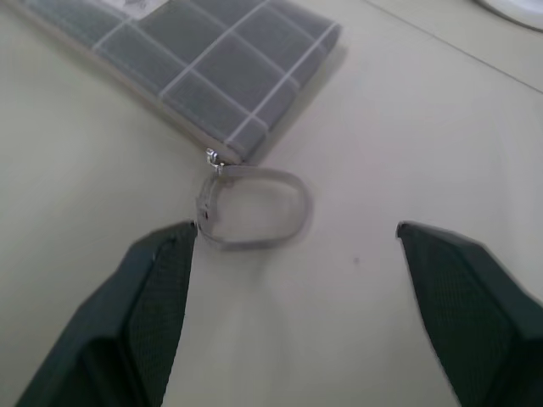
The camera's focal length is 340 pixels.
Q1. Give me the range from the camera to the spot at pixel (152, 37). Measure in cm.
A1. 16.3 cm

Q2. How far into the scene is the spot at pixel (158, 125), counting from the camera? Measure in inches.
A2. 6.4 in

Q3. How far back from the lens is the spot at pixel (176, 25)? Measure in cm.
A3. 17.1 cm

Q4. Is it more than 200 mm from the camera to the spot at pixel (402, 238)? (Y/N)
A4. N

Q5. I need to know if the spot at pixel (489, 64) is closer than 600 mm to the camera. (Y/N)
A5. Y

